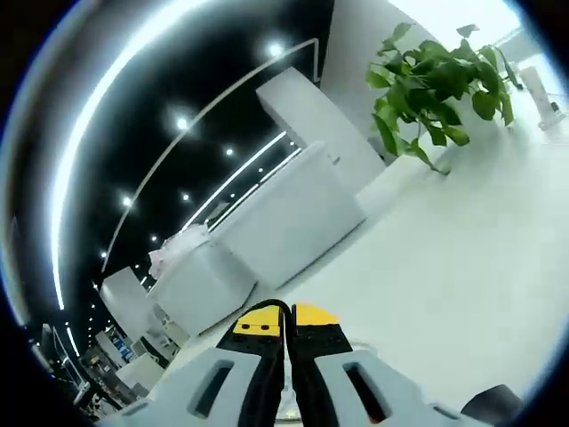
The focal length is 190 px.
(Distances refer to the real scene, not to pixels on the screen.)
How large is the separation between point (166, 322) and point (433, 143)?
14.469 feet

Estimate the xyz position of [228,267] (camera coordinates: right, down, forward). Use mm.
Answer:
(-244, 196, 641)

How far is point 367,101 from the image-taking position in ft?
9.017

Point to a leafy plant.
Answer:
(436, 76)

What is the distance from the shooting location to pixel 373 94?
96.27 inches

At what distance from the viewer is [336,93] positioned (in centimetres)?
341.3

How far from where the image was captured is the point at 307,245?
492mm

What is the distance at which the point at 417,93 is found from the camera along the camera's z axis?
23.9 cm

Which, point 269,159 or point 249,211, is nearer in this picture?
point 249,211

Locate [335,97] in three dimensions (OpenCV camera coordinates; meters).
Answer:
(0.922, -2.623, 3.568)

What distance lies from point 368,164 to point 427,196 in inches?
94.60

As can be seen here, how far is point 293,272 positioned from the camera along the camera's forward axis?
0.509 meters

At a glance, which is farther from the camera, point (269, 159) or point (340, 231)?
point (269, 159)

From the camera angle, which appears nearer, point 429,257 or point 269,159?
point 429,257

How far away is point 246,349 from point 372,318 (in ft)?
0.609

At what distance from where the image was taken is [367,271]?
286 mm

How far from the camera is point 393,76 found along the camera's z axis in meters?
0.308

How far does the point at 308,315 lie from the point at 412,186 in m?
0.461
